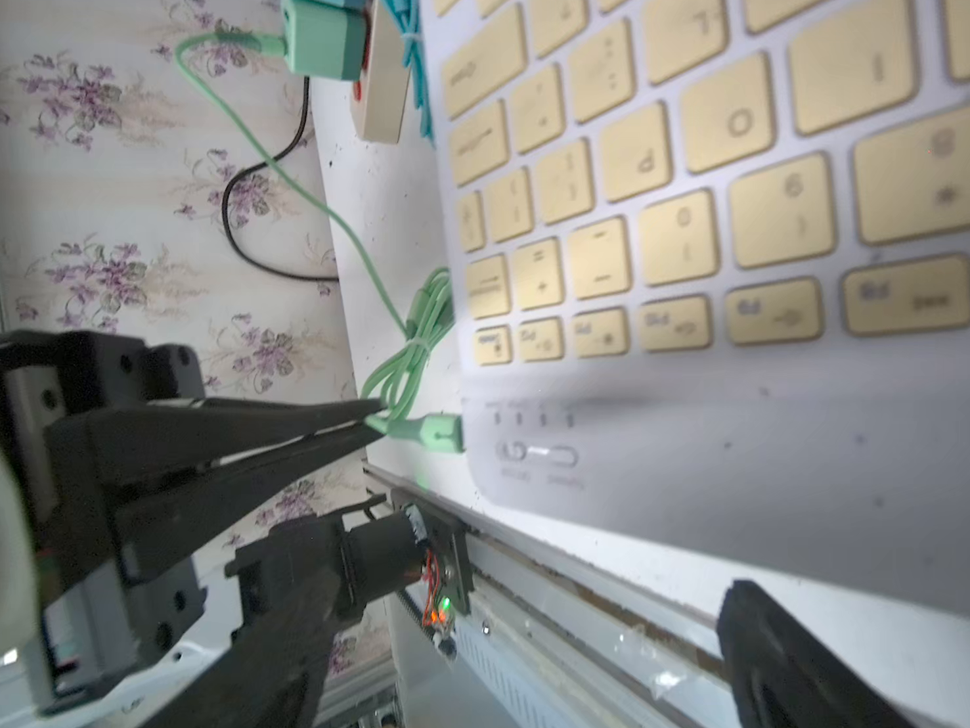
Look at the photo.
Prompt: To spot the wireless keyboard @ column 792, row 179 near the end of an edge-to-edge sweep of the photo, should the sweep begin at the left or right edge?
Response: left

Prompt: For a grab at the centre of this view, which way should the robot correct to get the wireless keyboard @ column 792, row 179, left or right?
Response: right

